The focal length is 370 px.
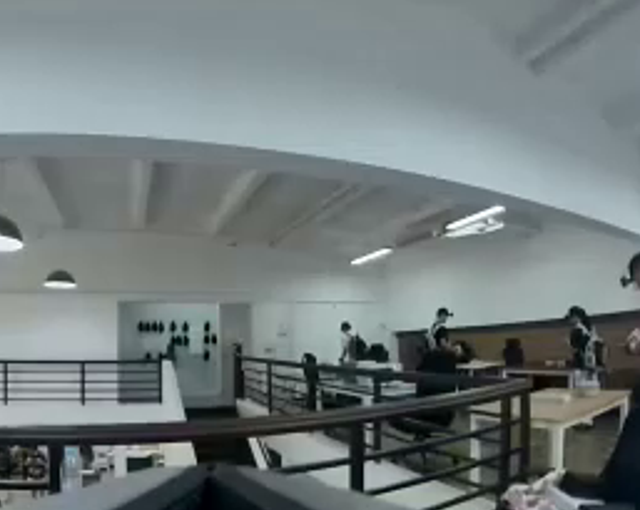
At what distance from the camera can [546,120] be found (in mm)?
3142

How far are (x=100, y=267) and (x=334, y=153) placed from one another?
6.207 meters

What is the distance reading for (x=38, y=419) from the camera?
5.047 metres

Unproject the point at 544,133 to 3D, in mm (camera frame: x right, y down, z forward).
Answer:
(1886, -1007, 3047)

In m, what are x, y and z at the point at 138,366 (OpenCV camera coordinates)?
(-3.517, 2.226, 6.569)

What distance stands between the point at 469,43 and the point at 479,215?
320.0 centimetres

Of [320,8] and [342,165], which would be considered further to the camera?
[320,8]

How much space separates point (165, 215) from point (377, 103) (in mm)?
5321

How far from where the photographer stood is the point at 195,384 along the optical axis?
749.8cm

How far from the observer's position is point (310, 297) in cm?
847.9

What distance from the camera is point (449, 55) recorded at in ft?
8.670

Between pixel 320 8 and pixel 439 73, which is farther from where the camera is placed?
pixel 439 73

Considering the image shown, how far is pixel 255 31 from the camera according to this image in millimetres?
1864

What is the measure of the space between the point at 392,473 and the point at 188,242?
19.205 ft

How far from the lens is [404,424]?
141.54 inches

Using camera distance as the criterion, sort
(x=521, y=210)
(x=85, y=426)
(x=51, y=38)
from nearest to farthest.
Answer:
1. (x=85, y=426)
2. (x=51, y=38)
3. (x=521, y=210)

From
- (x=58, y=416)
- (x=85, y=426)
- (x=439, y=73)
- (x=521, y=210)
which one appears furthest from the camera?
(x=58, y=416)

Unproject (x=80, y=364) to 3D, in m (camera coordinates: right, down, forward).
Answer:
(-4.416, 2.065, 5.881)

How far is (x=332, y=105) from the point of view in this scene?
195.7 centimetres

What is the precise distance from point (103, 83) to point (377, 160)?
1380 mm

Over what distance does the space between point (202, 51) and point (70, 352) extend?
21.454 feet

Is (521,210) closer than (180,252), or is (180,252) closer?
(521,210)

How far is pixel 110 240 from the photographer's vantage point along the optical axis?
652.0 centimetres
